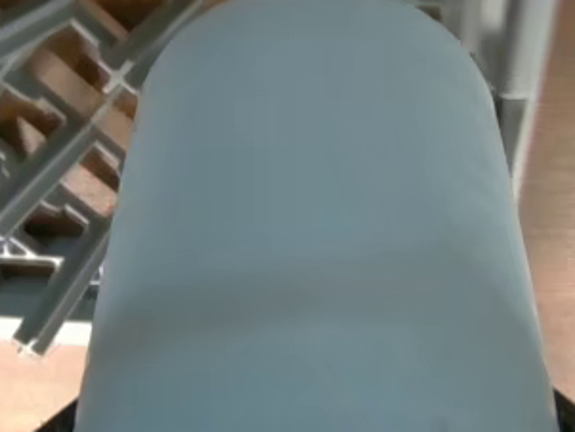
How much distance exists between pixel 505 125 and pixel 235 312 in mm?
114

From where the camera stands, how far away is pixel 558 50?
243 millimetres

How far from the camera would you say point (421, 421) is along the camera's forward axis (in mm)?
63

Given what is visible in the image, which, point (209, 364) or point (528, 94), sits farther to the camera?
point (528, 94)

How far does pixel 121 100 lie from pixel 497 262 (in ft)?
0.743

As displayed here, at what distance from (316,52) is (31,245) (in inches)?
10.12

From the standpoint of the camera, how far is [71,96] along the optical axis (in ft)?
0.907

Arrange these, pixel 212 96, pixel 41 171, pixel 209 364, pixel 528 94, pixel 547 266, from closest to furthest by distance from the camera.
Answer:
pixel 209 364, pixel 212 96, pixel 528 94, pixel 41 171, pixel 547 266

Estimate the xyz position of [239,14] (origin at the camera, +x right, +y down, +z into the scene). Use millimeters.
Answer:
(-7, -31, 94)

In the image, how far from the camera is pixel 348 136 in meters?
0.079

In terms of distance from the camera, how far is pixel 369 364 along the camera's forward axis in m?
0.065

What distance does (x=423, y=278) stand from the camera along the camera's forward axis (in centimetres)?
7.1

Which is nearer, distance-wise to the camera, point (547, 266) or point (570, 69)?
point (570, 69)

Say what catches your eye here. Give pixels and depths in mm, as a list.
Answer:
- cup (314, 241): 72 mm

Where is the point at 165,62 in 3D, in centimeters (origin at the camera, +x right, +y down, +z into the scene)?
(-2.0, -2.5, 10.1)

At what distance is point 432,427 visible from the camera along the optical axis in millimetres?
63

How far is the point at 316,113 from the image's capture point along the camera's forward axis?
0.081m
